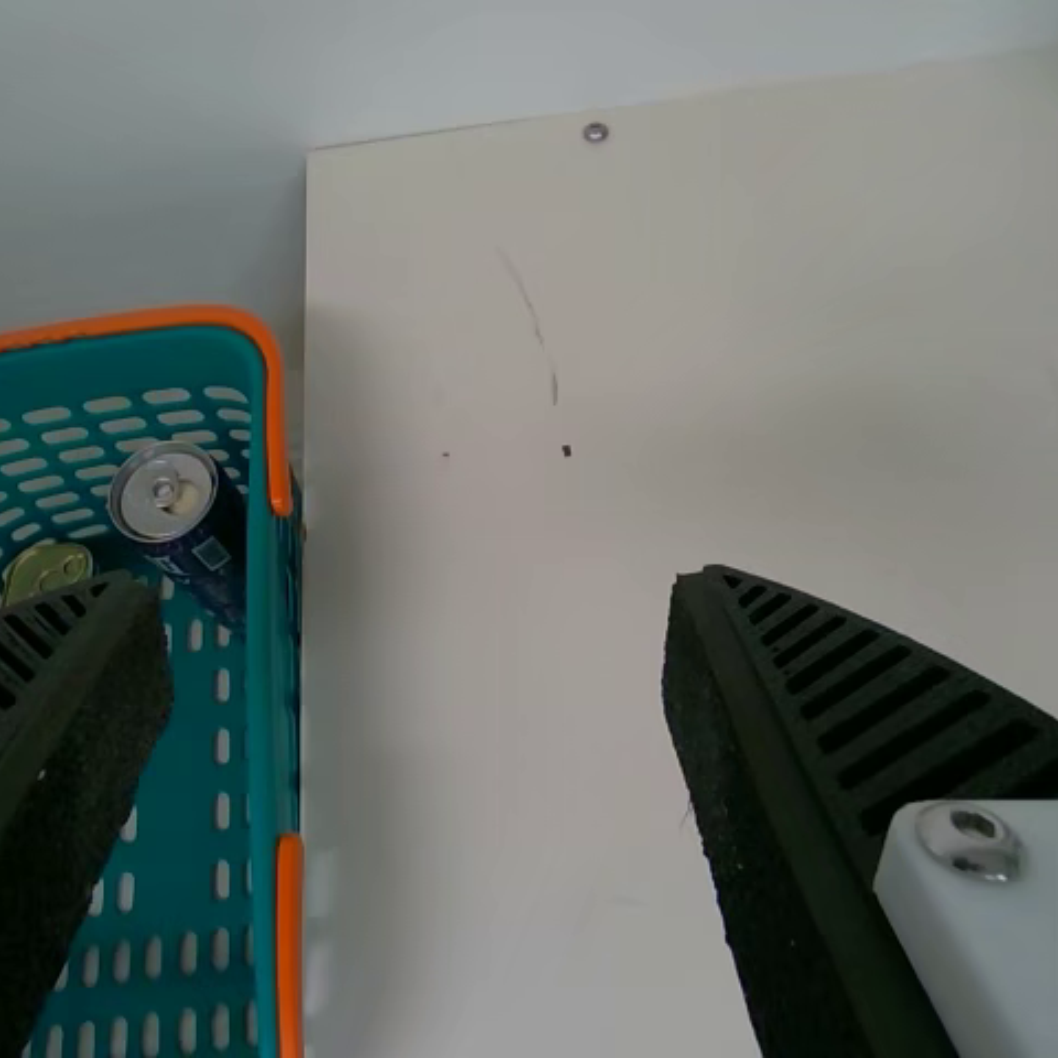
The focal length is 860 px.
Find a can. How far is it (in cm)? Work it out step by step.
Position in the image: (173, 505)
Opposite edges: (162, 569), (236, 490)
Apparent size = √((236 − 162)² + (569 − 490)²) = 108 px
Physical size ≈ 5.3 cm
Distance = focal length × physical size / apparent size = 860 × 5.3 / 108 = 42.2 cm
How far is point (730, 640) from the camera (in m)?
0.103
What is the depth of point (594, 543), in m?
0.388
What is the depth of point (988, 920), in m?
0.060
